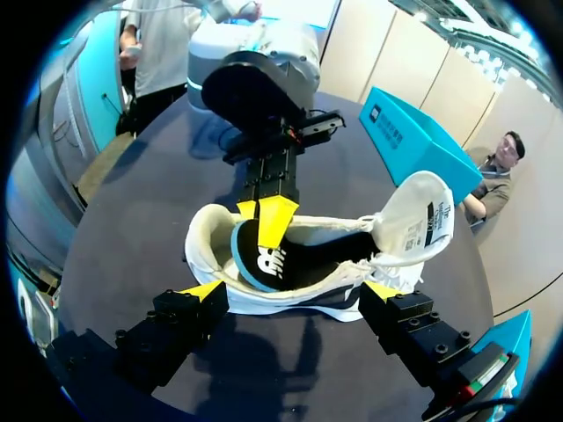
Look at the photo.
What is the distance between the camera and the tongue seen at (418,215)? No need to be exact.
roughly 5 inches
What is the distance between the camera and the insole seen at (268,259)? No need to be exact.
roughly 5 inches
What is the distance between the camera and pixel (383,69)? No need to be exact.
roughly 54 inches
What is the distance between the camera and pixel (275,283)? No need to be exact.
roughly 5 inches
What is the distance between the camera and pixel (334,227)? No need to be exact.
roughly 6 inches
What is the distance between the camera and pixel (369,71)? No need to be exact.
roughly 56 inches
